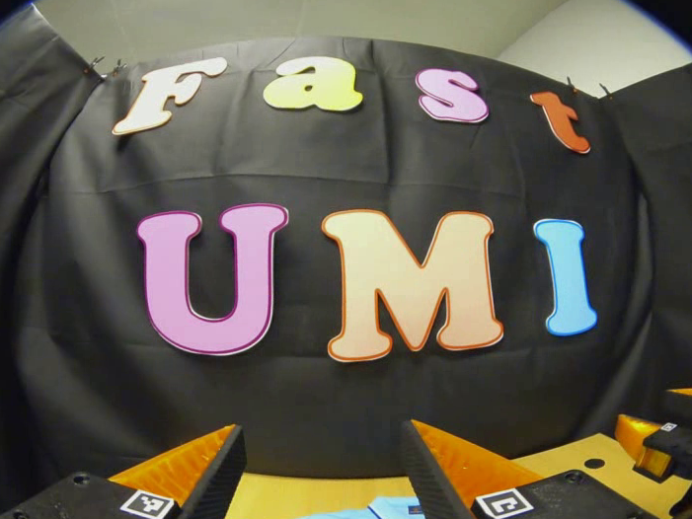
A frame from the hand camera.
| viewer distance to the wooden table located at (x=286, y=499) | 41.0 cm |
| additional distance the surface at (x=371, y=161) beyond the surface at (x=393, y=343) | 10.1 cm |
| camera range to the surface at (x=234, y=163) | 61.4 cm |
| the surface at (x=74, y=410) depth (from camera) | 42.9 cm |
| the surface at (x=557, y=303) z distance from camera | 55.4 cm |
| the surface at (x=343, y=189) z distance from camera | 60.8 cm |
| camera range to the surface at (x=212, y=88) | 69.6 cm |
